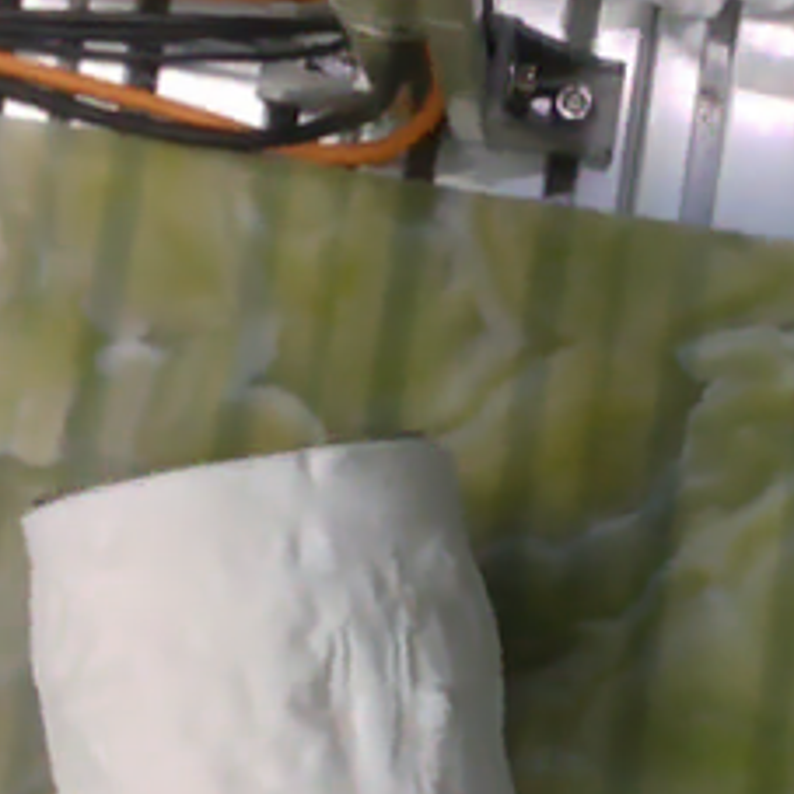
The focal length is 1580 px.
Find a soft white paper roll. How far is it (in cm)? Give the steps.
Position in the image: (267, 666)
Opposite edges: (42, 716), (498, 663)
Apparent size = √((498 - 42)² + (716 - 663)²) = 459 px
Actual size ≈ 9.7 cm
Depth = focal length · actual size / apparent size = 1580 · 9.7 / 459 = 33.4 cm
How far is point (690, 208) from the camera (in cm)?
44.5
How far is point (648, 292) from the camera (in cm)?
44.2
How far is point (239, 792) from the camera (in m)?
0.315
